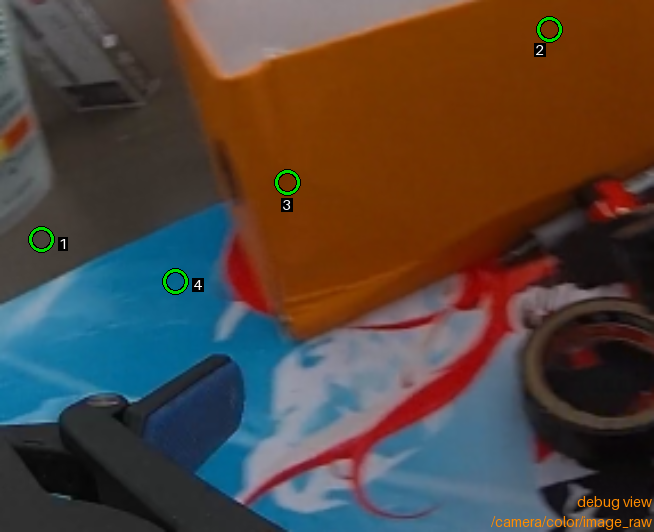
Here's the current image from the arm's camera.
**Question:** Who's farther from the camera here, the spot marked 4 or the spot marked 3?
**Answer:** The spot marked 4

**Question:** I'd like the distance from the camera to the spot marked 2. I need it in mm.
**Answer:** 196 millimetres

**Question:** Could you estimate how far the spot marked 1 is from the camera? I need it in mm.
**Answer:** 351 millimetres

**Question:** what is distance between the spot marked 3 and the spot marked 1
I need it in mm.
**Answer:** 217 millimetres

